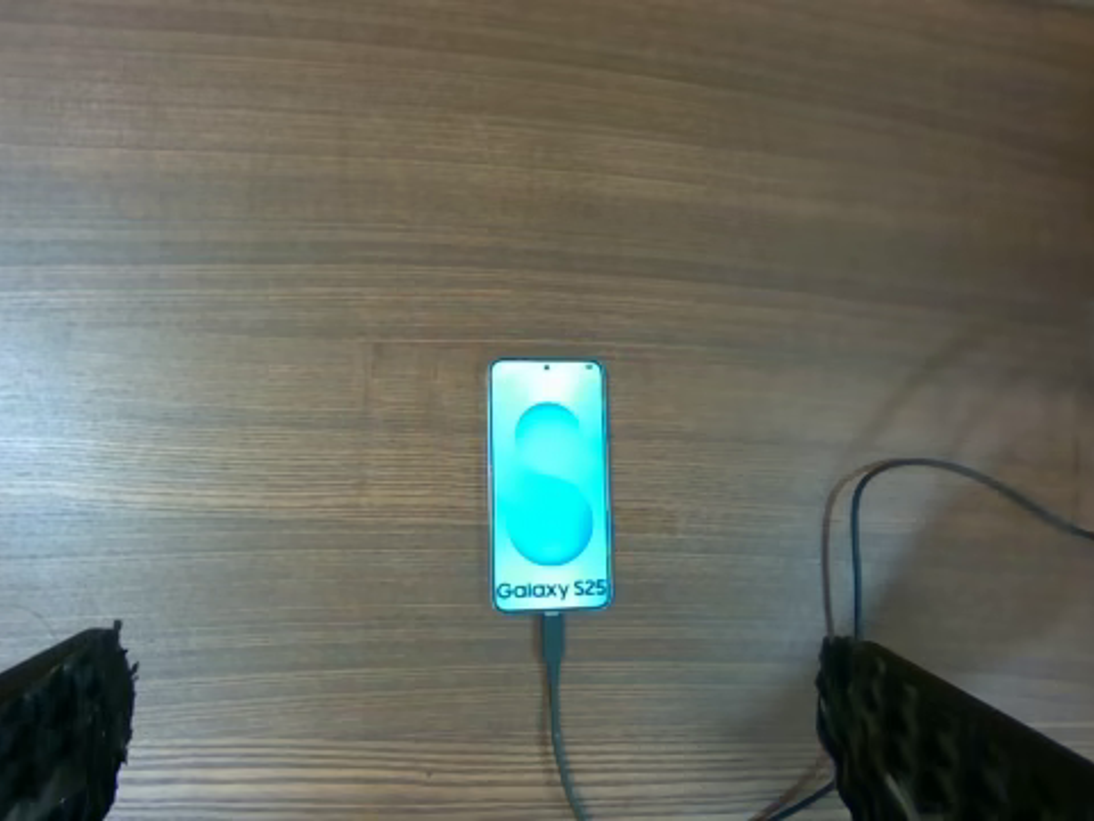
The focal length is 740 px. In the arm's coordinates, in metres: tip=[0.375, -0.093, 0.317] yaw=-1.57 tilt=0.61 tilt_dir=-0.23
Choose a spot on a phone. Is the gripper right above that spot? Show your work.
Phone: at (545, 395)
Spot straight below the gripper: (394, 550)
Error right in the image ≈ 0.086 m
Error up in the image ≈ 0.090 m
Image right, in the arm's axes = (cos(yaw), sin(yaw)) = (cos(-1.57), sin(-1.57)) = (0.001, -1.000)
Image up, in the arm's axes = (-sin(yaw), cos(yaw)) = (1.000, 0.001)
Move = error right × image right + error up × image up = 0.086 × (0.001, -1.000) + 0.090 × (1.000, 0.001) = (0.090, -0.086) m
Goal = tip + move = (0.375, -0.093) + (0.090, -0.086) = (0.465, -0.179) m
Length of the move = √(0.090² + (-0.086)²) = 0.124 m
Lined up (within 0.02 m)? 0.124 ≥ 0.02, so no
